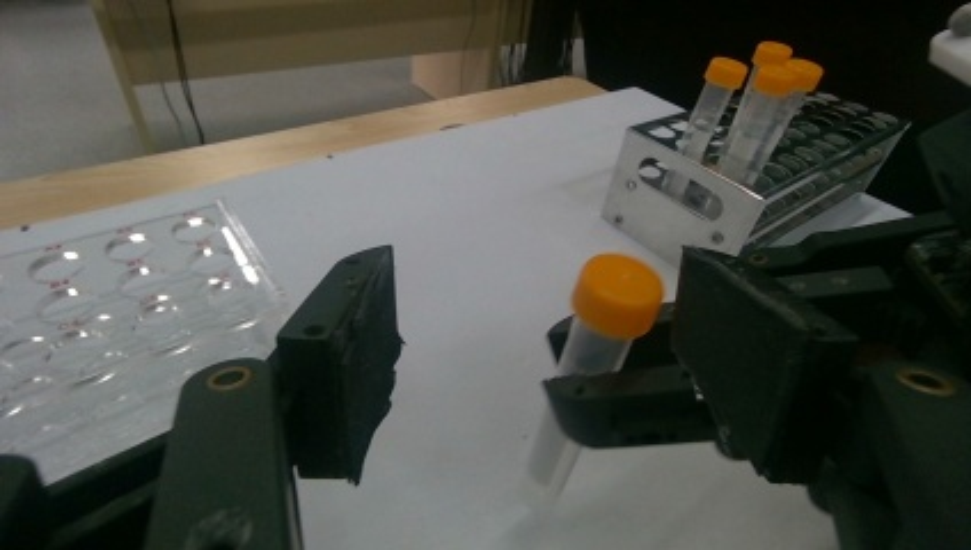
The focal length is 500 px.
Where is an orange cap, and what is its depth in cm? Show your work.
Pixel: (619, 292)
Edge pixels: (604, 335), (630, 257)
Apparent span = sqrt((630 - 604)**2 + (335 - 257)**2) = 82 px
Real span ~ 2.1 cm
Depth = focal length * real span / apparent span = 500 * 2.1 / 82 = 12.8 cm
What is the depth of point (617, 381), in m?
0.129
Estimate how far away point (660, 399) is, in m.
0.123
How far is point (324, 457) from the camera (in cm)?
7.4
